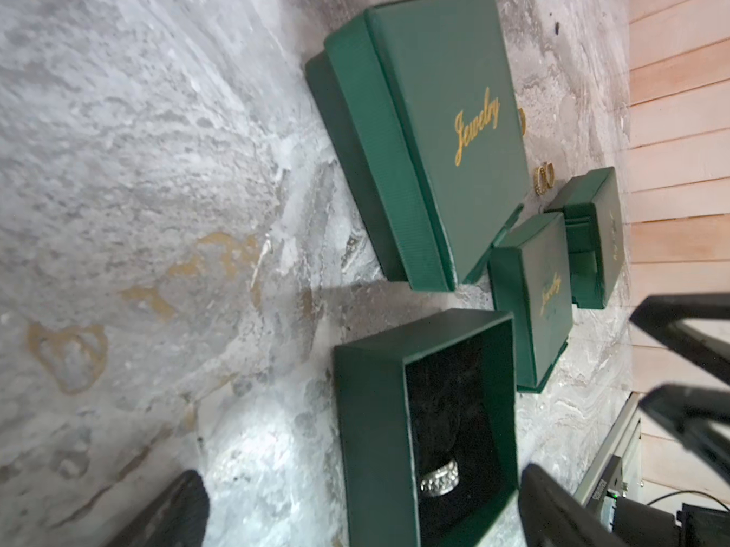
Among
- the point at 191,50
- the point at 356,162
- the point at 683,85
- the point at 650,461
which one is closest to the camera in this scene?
the point at 191,50

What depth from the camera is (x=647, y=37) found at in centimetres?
59.0

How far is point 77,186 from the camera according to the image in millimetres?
78

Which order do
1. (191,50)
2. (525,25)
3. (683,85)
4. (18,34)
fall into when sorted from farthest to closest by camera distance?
(683,85) > (525,25) > (191,50) > (18,34)

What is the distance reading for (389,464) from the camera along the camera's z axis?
11.4cm

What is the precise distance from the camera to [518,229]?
24.1cm

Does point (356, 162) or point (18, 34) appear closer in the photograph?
point (18, 34)

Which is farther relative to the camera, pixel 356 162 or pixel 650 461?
pixel 650 461

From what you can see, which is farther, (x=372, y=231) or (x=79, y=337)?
(x=372, y=231)

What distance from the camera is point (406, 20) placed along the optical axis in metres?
0.104

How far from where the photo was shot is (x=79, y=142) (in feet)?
0.256

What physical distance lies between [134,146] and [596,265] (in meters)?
0.297

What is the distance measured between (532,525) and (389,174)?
9.7 centimetres

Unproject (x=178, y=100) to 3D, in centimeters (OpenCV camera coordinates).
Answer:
(-4.8, -4.1, 9.3)

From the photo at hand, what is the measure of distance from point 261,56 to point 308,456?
0.120 metres

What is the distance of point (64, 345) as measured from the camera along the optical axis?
0.076 meters

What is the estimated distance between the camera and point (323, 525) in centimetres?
12.5

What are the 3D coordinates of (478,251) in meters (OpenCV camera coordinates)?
(0.042, -0.007, 0.135)

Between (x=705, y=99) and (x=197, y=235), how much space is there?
2.487ft

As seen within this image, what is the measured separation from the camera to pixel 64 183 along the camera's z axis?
76 millimetres

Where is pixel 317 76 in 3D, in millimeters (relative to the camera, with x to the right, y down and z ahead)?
(-16, -60, 119)

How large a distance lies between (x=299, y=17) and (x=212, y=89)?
0.142 feet

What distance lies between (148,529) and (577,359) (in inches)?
14.81
